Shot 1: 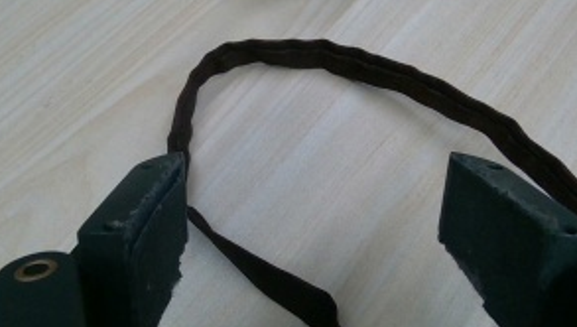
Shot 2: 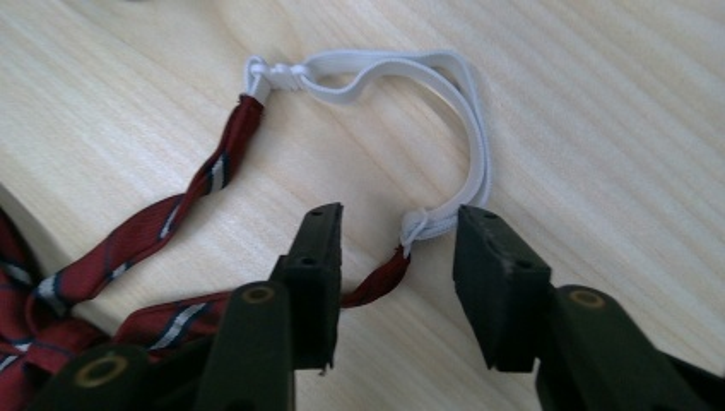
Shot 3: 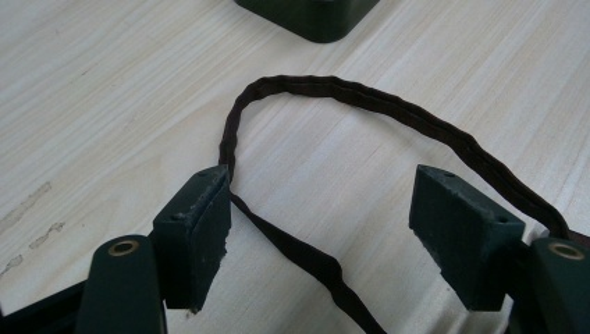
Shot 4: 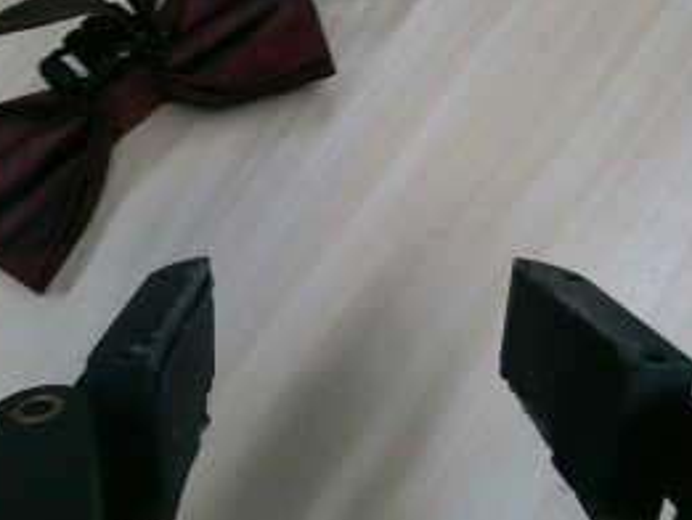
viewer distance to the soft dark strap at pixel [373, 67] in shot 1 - 17.1 centimetres.
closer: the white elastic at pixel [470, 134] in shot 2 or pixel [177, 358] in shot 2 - Pixel [177, 358] in shot 2.
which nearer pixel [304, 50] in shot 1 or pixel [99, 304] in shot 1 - Pixel [99, 304] in shot 1.
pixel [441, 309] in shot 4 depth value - 16.0 centimetres.
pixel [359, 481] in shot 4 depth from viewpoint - 14.7 centimetres.
